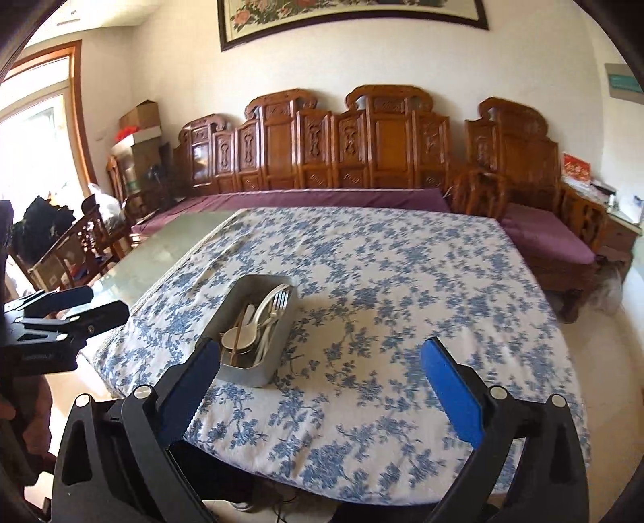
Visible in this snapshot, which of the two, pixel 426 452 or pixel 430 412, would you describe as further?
pixel 430 412

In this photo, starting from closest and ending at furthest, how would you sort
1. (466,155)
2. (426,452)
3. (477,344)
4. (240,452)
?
1. (426,452)
2. (240,452)
3. (477,344)
4. (466,155)

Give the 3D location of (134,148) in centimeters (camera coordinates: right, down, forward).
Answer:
(-149.8, -99.3, 138.4)

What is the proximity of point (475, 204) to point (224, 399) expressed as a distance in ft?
3.15

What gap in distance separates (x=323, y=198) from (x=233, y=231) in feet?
2.05

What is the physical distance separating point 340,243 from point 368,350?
0.35 m

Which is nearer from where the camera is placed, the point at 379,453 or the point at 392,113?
the point at 379,453

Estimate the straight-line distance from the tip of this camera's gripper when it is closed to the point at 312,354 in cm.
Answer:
26.2

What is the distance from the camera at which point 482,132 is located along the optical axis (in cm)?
103.9

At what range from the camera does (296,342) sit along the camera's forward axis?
0.40 meters

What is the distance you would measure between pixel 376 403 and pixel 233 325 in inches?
11.21

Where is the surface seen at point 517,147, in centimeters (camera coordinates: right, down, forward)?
(116.4, -73.6, 98.0)

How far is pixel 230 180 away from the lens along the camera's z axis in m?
1.64

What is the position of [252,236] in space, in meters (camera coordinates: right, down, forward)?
(-0.208, -0.109, 0.740)

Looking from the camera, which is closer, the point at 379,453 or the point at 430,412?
the point at 379,453

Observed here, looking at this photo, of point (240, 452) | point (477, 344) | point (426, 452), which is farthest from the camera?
point (477, 344)

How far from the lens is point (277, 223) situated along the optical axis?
2.618 ft

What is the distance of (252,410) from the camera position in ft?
0.98

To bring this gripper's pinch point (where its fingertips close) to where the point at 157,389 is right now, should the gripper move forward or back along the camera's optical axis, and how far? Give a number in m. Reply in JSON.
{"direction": "back", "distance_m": 0.060}

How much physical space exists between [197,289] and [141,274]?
0.984 feet

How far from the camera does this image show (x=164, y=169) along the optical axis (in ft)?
5.33

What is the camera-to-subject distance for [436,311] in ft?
1.36

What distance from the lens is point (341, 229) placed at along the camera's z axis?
71.6cm

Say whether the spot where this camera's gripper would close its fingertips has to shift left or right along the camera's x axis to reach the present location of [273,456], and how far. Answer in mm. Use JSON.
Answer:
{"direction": "left", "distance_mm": 59}

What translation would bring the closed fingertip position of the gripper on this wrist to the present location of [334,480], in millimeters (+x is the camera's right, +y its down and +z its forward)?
(15, 205, 82)

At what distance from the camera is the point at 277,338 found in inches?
14.22

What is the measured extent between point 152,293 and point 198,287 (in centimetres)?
14.9
